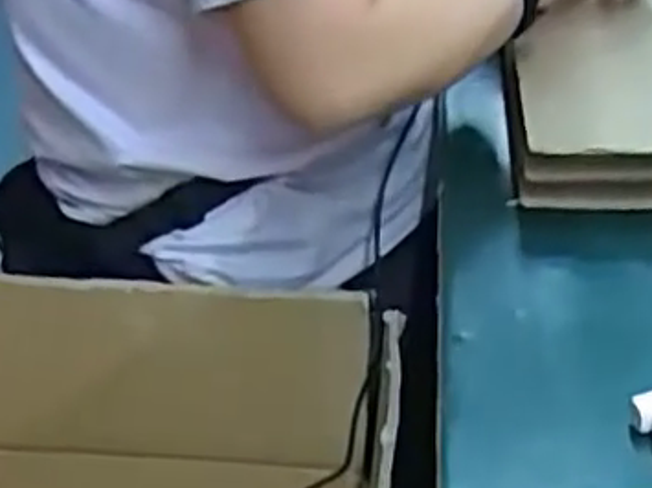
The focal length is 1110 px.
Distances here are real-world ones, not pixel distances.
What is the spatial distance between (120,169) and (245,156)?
8.7 centimetres

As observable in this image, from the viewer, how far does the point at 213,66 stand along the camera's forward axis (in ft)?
2.368

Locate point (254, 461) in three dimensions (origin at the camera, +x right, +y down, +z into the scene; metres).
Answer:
(-0.052, 0.161, 0.838)

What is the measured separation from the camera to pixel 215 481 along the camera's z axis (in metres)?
0.851

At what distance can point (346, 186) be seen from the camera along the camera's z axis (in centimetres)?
81.4

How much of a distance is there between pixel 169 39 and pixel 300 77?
12.8 cm

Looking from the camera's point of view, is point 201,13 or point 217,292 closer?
point 201,13

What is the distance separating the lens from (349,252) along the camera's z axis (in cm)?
80.7

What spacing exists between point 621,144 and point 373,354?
23.3cm

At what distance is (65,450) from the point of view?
0.850m

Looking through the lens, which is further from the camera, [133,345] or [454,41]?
[133,345]

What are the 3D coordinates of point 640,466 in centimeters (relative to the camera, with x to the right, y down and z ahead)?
(14.6, 10.4, 50.4)

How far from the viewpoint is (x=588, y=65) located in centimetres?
75.4

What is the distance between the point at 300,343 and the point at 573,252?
0.215 metres

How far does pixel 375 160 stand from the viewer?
84.9 cm

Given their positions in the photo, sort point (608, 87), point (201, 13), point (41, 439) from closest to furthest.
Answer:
point (201, 13) < point (608, 87) < point (41, 439)

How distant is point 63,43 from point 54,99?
5.0cm

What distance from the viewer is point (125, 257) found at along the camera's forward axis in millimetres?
832

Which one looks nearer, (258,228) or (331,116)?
(331,116)

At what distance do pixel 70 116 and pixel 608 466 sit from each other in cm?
47.6

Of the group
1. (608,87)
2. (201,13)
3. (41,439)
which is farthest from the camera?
(41,439)

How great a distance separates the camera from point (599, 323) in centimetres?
57.9

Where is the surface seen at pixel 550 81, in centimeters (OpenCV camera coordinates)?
(14.9, -10.8, 72.6)
